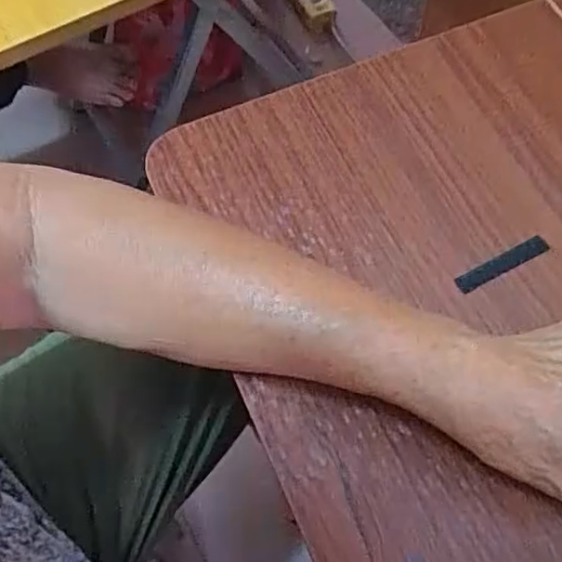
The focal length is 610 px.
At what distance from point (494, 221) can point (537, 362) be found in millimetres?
106

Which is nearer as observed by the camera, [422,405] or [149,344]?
[422,405]

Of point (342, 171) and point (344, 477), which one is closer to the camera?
point (344, 477)

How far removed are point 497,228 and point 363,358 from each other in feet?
0.43

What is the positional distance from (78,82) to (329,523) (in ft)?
2.79

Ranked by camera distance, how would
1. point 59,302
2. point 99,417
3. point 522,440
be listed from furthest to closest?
point 99,417 > point 59,302 > point 522,440

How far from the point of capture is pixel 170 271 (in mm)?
254

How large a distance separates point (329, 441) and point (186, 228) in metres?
0.12

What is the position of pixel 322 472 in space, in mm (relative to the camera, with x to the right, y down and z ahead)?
(19, 87, 280)

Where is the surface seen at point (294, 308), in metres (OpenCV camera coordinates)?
(0.006, 0.011, 0.249)

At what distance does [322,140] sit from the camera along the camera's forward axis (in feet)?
1.17

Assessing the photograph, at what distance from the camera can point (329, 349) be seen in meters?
0.24

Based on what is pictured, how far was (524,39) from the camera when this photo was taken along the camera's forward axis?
351 millimetres

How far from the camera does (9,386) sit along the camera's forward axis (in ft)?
1.34

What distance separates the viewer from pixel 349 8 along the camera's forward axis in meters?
1.21

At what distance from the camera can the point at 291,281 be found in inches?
10.10

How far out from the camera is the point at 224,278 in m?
0.26

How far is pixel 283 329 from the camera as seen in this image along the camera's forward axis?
0.818 ft

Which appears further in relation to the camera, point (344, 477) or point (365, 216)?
point (365, 216)

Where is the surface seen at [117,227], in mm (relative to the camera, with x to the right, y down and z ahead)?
(-69, -23, 260)

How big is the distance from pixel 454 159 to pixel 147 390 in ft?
0.79

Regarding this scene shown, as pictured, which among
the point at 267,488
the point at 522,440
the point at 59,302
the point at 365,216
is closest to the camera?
the point at 522,440

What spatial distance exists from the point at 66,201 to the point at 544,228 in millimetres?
241
